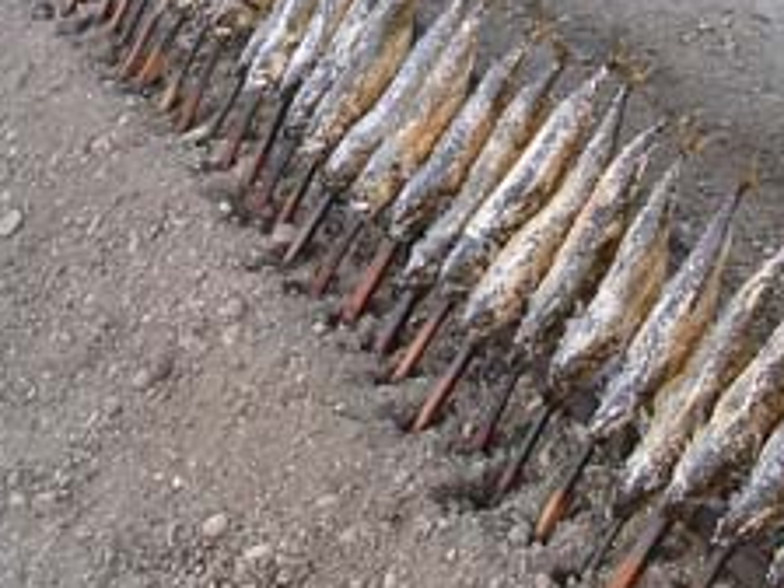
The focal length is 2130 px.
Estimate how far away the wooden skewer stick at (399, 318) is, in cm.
360.9
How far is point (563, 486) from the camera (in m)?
3.17
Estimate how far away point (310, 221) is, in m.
3.87
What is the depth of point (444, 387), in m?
3.43
